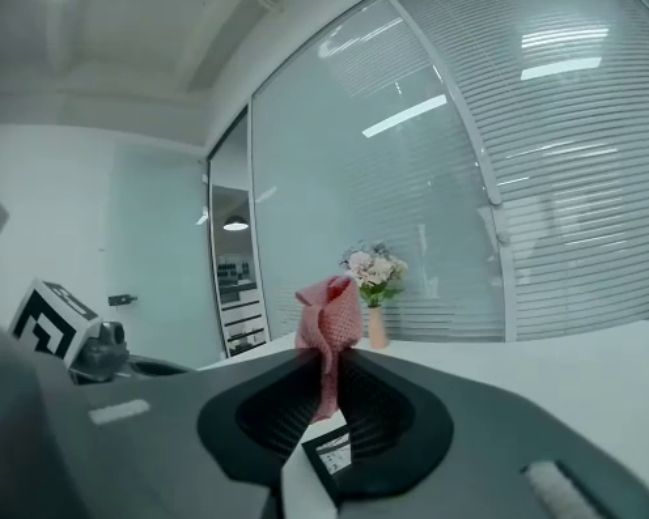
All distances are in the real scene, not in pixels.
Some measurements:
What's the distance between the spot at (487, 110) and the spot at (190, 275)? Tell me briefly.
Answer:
They're about 2.2 m apart.
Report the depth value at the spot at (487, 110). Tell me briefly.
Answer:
Its depth is about 0.4 m.
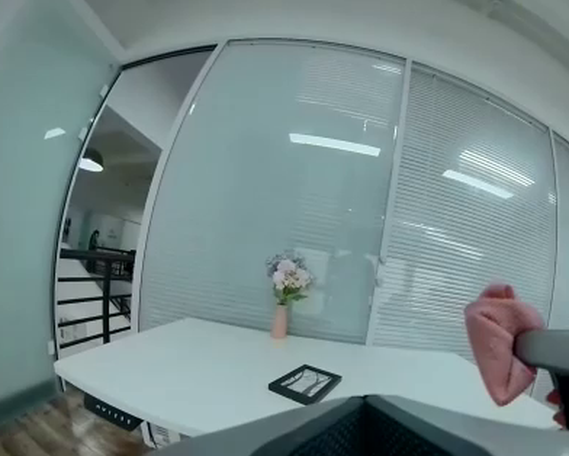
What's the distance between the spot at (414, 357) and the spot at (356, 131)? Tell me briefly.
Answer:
They're about 1.0 m apart.
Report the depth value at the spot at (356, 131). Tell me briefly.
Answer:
Its depth is about 1.0 m.
